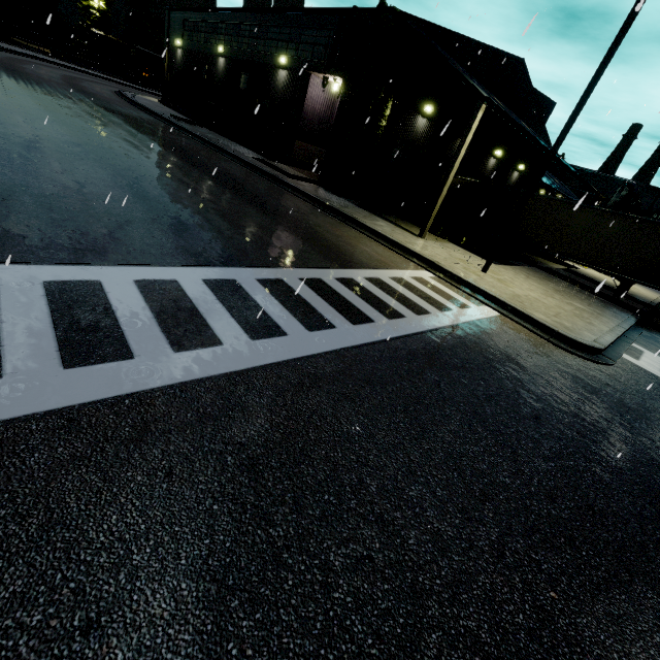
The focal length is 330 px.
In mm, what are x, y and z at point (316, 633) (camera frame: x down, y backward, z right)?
(1992, -2164, -91)

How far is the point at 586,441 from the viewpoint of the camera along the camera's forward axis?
521cm

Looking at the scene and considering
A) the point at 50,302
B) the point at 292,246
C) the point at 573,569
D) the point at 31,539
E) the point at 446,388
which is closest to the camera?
the point at 31,539

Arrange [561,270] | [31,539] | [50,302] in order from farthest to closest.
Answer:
[561,270], [50,302], [31,539]

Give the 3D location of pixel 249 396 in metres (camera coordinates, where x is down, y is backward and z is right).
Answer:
(0.76, -3.76, -0.92)

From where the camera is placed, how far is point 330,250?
9.71m

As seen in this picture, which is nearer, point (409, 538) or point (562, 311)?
point (409, 538)

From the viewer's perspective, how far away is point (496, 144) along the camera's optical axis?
24.6 m

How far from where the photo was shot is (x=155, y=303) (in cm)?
471

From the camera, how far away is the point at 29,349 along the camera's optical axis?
3361 mm

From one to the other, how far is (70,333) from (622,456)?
25.9 ft

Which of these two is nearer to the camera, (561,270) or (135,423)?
(135,423)

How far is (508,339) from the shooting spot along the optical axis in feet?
26.4

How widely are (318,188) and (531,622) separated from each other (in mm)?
18588

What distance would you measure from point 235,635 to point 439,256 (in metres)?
12.6

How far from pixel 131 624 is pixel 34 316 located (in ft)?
11.3

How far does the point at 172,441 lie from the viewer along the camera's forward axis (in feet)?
9.82

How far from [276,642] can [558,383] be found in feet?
22.8

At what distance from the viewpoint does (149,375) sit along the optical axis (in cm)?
356

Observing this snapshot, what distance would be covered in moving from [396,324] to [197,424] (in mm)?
4513

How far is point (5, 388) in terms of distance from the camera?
2926 millimetres

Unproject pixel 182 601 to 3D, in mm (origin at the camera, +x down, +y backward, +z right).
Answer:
(1721, -2090, -937)
